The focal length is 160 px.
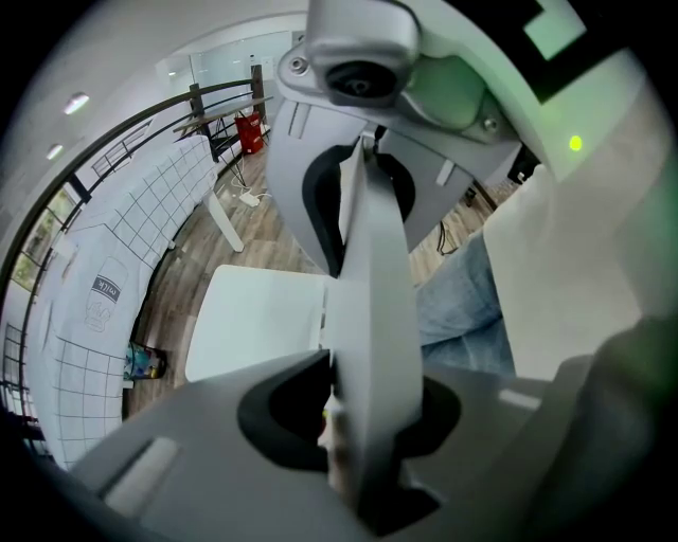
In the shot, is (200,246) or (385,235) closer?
(385,235)

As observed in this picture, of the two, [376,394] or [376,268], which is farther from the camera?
[376,268]

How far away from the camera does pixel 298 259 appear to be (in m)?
0.987

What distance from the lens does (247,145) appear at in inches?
61.47

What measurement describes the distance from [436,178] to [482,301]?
271 millimetres

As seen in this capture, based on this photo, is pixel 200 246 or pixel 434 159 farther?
pixel 200 246

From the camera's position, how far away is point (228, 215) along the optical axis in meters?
1.107

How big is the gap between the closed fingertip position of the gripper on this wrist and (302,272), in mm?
879

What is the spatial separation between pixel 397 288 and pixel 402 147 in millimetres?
61

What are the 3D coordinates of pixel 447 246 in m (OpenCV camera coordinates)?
(0.888, -0.211, 1.216)

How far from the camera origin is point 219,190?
1255 mm

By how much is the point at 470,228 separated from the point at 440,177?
190.1 cm

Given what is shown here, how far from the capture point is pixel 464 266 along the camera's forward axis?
0.829ft

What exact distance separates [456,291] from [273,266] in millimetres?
940

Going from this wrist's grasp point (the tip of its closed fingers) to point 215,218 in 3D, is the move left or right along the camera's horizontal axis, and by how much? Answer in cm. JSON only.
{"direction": "left", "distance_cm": 69.0}

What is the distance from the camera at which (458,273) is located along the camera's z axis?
26.5 centimetres

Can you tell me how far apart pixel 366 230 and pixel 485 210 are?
2.608 metres

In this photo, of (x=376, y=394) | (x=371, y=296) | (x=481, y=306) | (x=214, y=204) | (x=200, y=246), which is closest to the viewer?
(x=376, y=394)

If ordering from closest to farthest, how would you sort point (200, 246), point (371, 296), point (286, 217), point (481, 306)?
point (371, 296), point (286, 217), point (481, 306), point (200, 246)

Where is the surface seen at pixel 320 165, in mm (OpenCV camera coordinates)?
(-10, -48, 65)

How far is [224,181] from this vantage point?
1.326 meters

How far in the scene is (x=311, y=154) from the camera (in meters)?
0.060

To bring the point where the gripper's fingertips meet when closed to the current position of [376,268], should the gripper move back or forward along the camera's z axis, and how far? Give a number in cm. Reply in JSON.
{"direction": "back", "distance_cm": 4.4}

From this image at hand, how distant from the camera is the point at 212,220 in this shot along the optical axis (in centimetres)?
106.6

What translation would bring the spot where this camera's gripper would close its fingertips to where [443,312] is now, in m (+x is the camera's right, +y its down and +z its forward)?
(0.200, 0.035, 0.186)

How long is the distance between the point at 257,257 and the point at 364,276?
3.471ft

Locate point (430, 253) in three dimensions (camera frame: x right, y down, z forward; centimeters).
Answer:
(67.5, -13.4, 114.4)
